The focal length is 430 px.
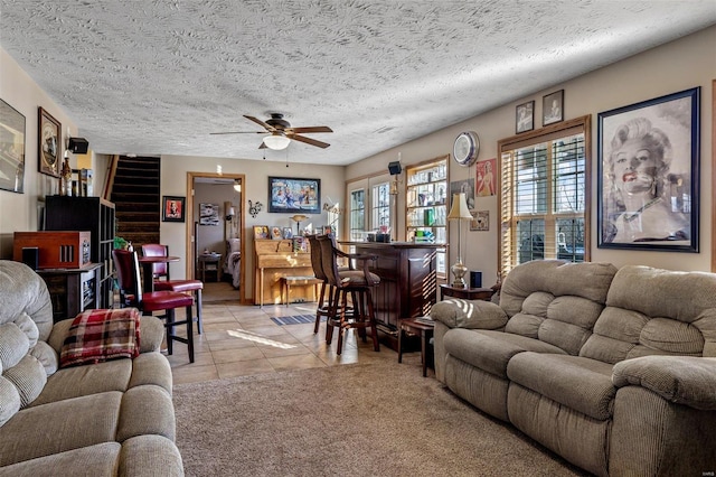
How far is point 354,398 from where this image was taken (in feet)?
10.00

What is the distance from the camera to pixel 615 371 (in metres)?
1.98

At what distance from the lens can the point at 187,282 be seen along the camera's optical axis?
15.2 ft

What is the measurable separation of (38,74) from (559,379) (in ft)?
13.9

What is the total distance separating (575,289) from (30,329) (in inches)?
130

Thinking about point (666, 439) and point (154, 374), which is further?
point (154, 374)

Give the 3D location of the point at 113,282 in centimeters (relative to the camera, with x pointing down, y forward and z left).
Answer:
(54, 523, 300)

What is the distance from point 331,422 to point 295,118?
10.6 ft

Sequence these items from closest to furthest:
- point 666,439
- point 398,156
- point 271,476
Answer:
point 666,439 → point 271,476 → point 398,156

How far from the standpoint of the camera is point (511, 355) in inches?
103

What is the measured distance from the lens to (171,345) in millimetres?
4137

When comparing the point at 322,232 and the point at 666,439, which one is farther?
the point at 322,232

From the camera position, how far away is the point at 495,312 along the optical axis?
3312 mm

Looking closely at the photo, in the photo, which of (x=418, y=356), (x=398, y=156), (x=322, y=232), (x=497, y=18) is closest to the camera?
(x=497, y=18)

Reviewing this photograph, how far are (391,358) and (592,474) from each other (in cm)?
208

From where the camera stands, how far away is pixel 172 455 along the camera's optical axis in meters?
1.44

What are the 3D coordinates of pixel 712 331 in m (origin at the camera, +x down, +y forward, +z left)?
(0.46, 2.11, -1.75)

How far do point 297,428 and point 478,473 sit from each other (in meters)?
1.07

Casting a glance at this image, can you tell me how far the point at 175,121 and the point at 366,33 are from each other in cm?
303

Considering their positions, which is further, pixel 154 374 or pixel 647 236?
pixel 647 236

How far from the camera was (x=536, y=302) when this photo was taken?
3.18m

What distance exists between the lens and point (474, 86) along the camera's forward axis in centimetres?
363

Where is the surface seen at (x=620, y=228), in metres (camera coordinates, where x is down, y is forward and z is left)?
(-0.07, 3.02, -1.86)
